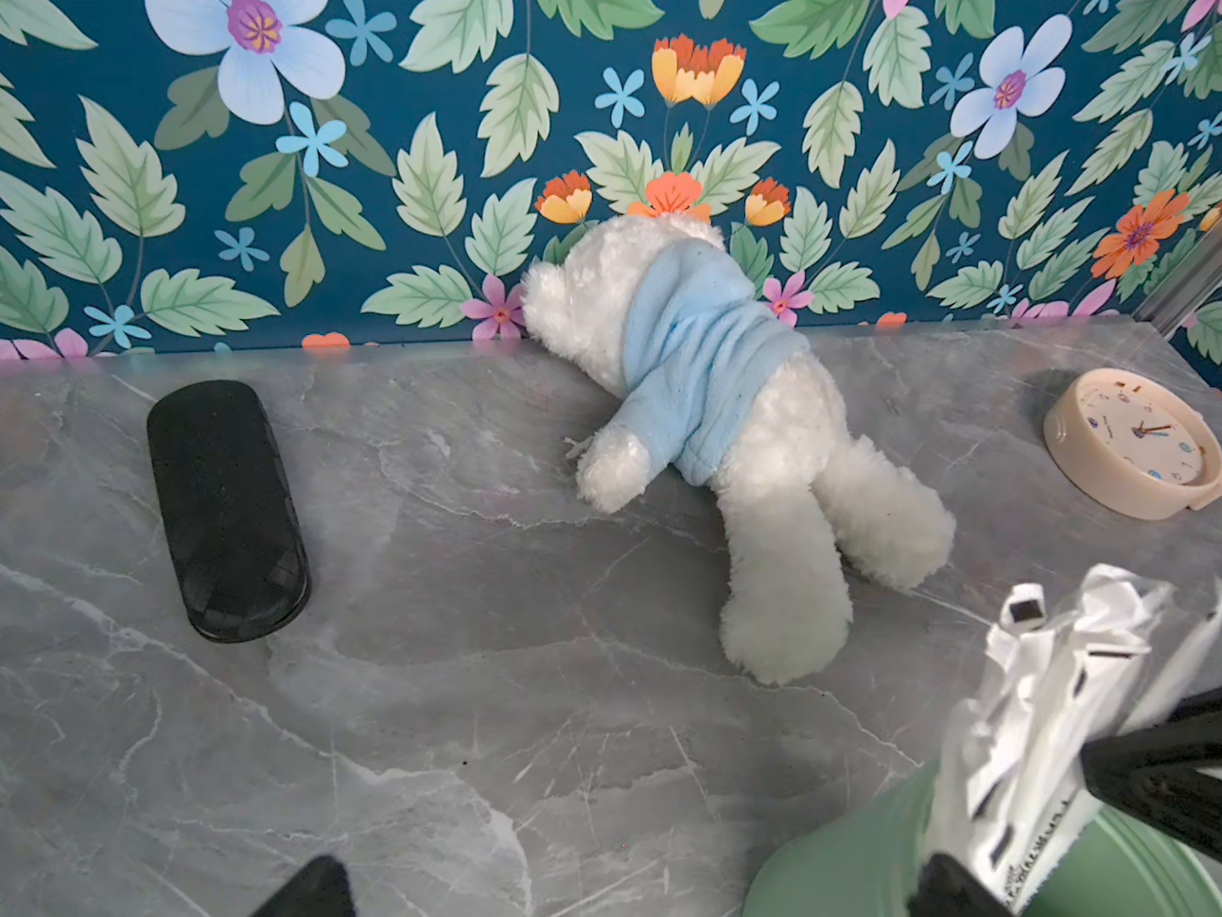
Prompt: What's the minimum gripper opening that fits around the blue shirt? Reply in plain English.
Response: Around 9.2 centimeters, I'd say.

